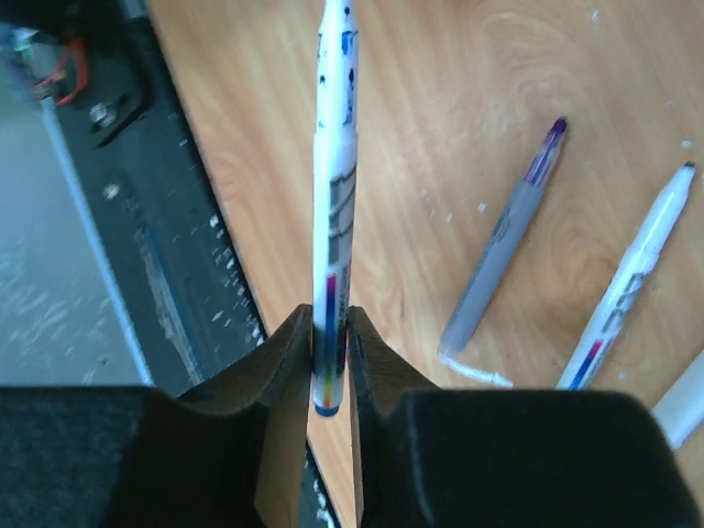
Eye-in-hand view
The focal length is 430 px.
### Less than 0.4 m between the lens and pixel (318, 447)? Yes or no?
yes

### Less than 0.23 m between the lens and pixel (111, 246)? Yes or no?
no

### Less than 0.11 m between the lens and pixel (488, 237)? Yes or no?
no

